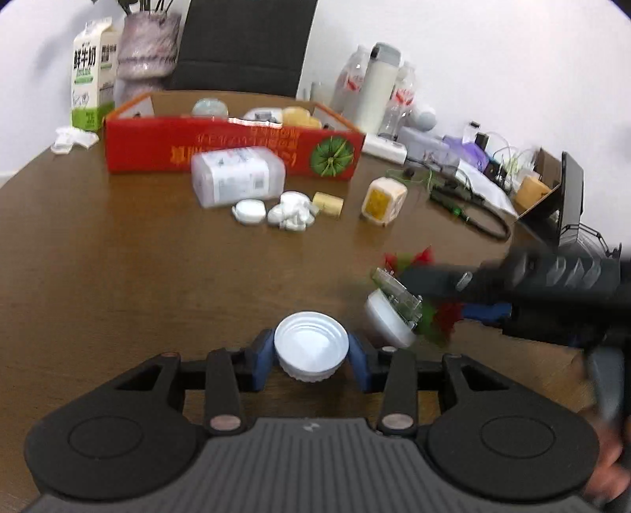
Input: Answer this for the image: the vase seen at (148, 51) closer to the camera than the brown table seen at (118, 257)? Return JSON.
Output: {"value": false}
Input: Compute the depth of the cream cube seen at (383, 200) in camera coordinates. Answer in inches. Return JSON.
Output: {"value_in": 11.8}
Input: Need the closer of the white round lid seen at (249, 211) and point (428, 345) to the camera. Return JSON.
Output: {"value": "point (428, 345)"}
Input: Tell me which of the white tumbler seen at (375, 87) and the small yellow block seen at (328, 203) sits nearer to the lens. Return JSON.
Output: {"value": "small yellow block"}
Input: Camera-to-black chair seen at (241, 43) range? Answer in inches. Return JSON.
Output: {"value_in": 17.2}
